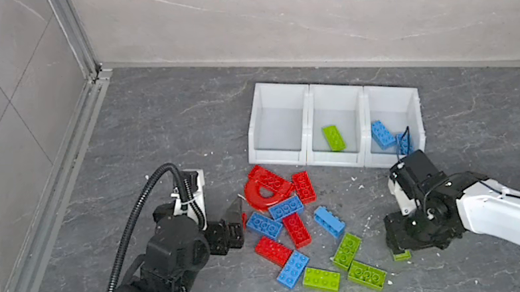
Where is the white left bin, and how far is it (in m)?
(277, 133), 1.088 m
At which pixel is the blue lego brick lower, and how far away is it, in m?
(290, 272), 0.881 m
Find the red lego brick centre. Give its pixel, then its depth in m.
(292, 222), 0.936 m
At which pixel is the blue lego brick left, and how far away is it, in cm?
(264, 226), 93.3 cm
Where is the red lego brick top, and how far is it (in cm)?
(302, 181), 99.9 cm
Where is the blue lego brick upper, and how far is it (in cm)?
(291, 206), 95.8 cm
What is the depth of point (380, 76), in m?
1.218
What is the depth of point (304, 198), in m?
0.981
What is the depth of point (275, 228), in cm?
92.3
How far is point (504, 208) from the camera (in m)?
0.595
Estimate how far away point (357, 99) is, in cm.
108.6
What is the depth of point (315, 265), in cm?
90.3
